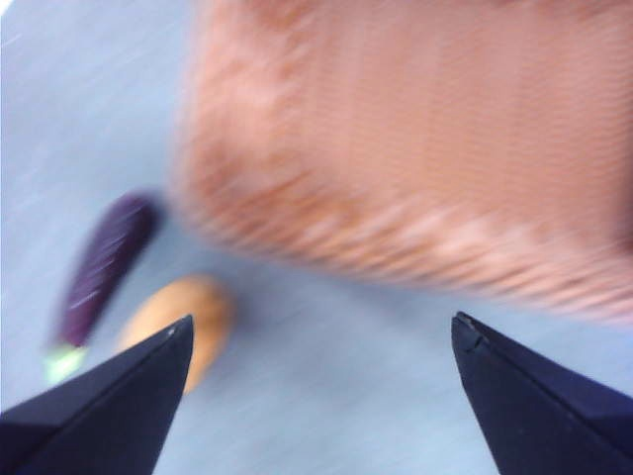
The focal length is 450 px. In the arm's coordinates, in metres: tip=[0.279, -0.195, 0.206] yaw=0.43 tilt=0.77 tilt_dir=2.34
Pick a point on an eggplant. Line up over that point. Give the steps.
Eggplant: at (100, 267)
Going straight down, the gripper lands at: (413, 373)
Error right in the image: about -0.238 m
Error up in the image: about 0.086 m
Image right, in the arm's axes = (cos(yaw), sin(yaw)) = (cos(0.43), sin(0.43)) = (0.909, 0.417)
Image up, in the arm's axes = (-sin(yaw), cos(yaw)) = (-0.417, 0.909)
Move = error right * image right + error up * image up = -0.238 * (0.909, 0.417) + 0.086 * (-0.417, 0.909) = (-0.252, -0.021) m
New position = tip + move = (0.279, -0.195) + (-0.252, -0.021) = (0.027, -0.216) m
Length of the move = sqrt((-0.252)^2 + (-0.021)^2) = 0.253 m
Lined up before the move (within 0.02 m)? 0.253 >= 0.02, so no
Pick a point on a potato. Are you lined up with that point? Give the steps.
Potato: at (205, 309)
Going straight down, the gripper lands at: (413, 373)
Error right in the image: about -0.137 m
Error up in the image: about 0.045 m
Image right, in the arm's axes = (cos(yaw), sin(yaw)) = (cos(0.43), sin(0.43)) = (0.909, 0.417)
Image up, in the arm's axes = (-sin(yaw), cos(yaw)) = (-0.417, 0.909)
Move = error right * image right + error up * image up = -0.137 * (0.909, 0.417) + 0.045 * (-0.417, 0.909) = (-0.143, -0.016) m
New position = tip + move = (0.279, -0.195) + (-0.143, -0.016) = (0.136, -0.211) m
Length of the move = sqrt((-0.143)^2 + (-0.016)^2) = 0.144 m
Lined up (within 0.02 m)? 0.144 >= 0.02, so no
